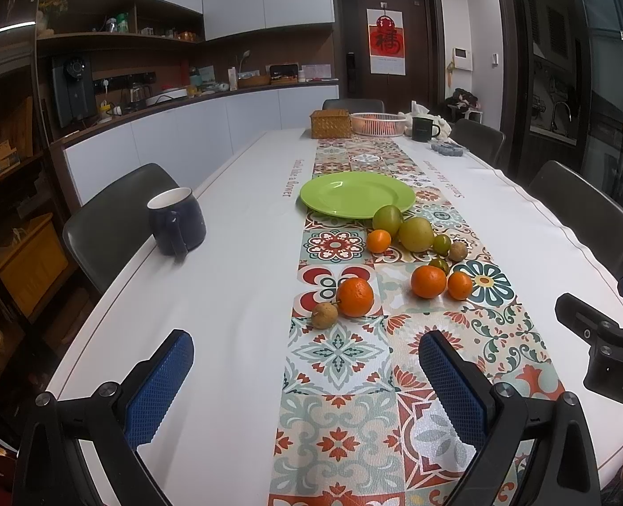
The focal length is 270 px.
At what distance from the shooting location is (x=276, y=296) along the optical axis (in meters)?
0.323

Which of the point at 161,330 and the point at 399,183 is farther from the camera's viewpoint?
the point at 399,183

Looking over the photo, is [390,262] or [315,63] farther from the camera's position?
[315,63]

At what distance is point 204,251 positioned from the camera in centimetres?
41.5

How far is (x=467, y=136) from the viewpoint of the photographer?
931 mm

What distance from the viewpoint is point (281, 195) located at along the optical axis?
1.869 ft

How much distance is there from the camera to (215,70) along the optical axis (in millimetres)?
1960

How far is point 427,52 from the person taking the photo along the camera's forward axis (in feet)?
6.246

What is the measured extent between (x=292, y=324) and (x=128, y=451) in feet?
0.824

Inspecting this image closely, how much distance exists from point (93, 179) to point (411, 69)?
2621 millimetres

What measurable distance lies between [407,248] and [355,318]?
143mm

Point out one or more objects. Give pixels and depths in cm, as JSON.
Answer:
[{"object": "dark blue mug", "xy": [176, 225], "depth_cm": 36.1}, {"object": "pink basket", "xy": [378, 124], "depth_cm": 100.9}, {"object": "wicker box", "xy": [330, 124], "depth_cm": 100.5}, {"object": "empty green plate", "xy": [357, 194], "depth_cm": 54.2}]

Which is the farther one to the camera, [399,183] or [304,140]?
[304,140]

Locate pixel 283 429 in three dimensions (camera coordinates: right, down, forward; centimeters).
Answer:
(-2.2, 14.5, 19.0)

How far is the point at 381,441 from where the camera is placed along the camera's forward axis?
175 mm

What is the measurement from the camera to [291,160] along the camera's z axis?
31.20 inches

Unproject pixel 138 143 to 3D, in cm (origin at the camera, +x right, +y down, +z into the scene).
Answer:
(-78.6, -50.4, 99.0)

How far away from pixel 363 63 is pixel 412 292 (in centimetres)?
252.0
